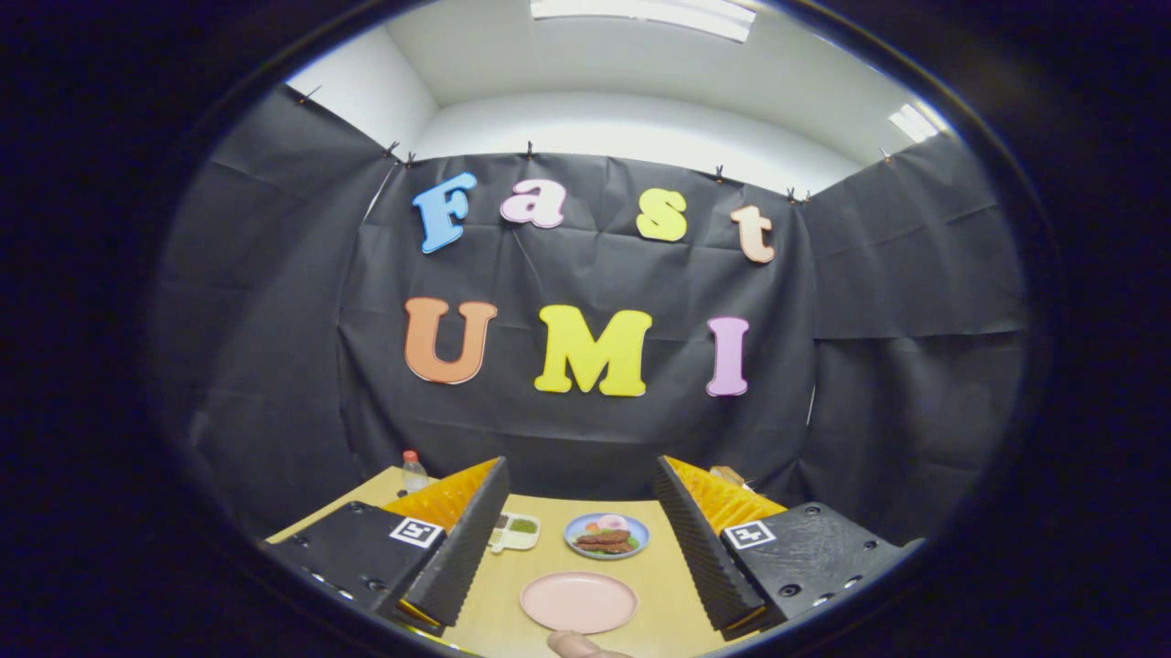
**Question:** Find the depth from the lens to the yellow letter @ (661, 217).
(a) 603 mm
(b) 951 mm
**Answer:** (b)

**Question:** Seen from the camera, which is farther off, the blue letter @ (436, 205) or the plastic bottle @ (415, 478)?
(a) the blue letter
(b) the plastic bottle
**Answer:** (a)

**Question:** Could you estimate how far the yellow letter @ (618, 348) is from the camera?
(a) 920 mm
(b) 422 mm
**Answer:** (a)

